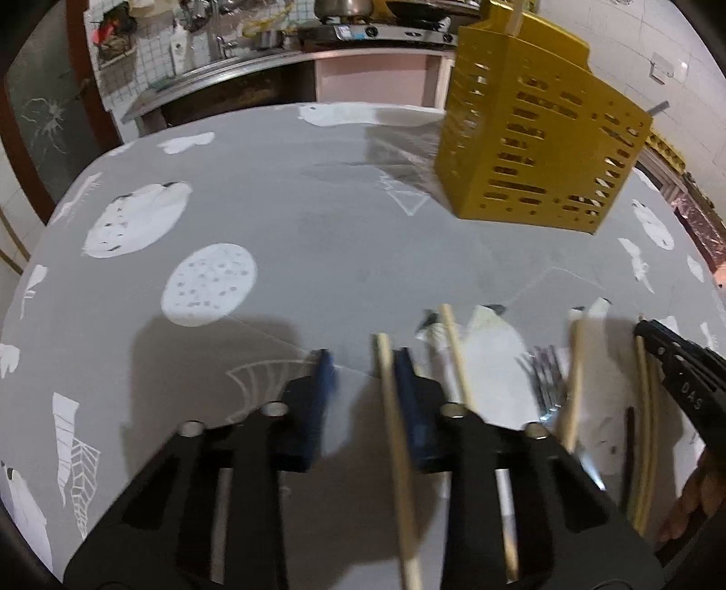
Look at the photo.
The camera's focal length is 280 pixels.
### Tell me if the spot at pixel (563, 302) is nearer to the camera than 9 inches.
Yes.

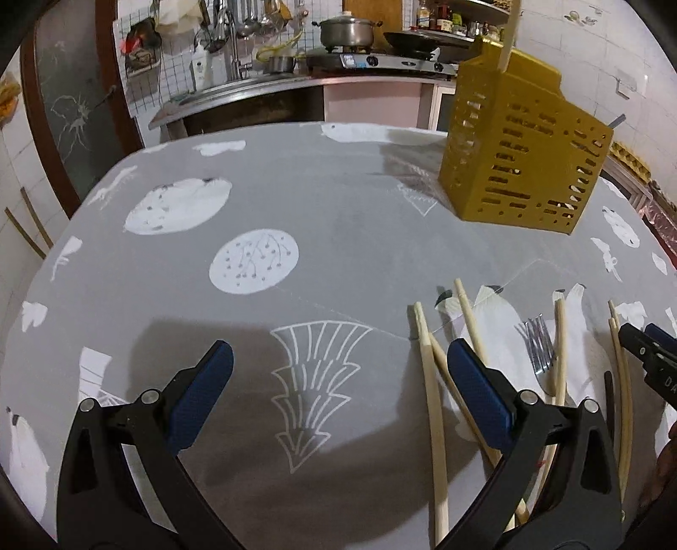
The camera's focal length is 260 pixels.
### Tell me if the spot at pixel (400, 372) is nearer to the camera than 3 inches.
No.

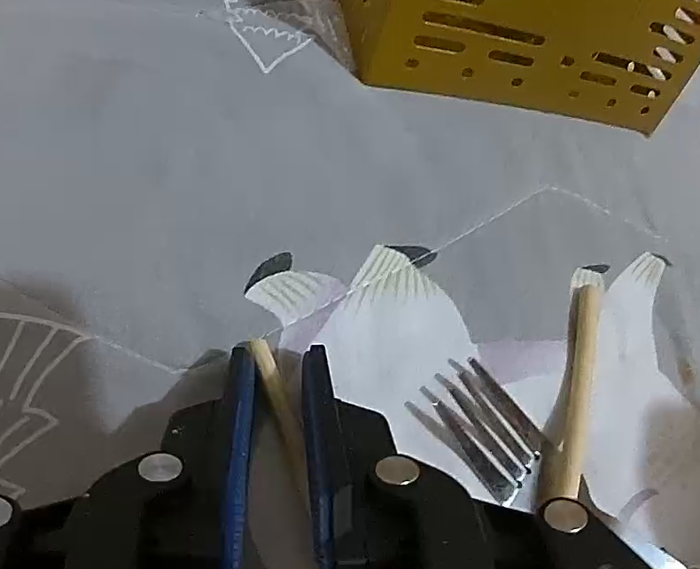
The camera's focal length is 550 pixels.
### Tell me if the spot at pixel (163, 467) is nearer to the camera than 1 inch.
No.

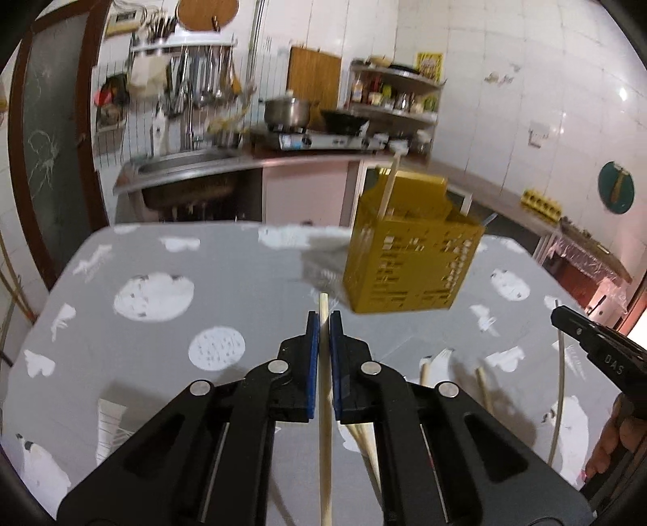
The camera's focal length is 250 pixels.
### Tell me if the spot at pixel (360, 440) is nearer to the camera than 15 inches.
Yes.

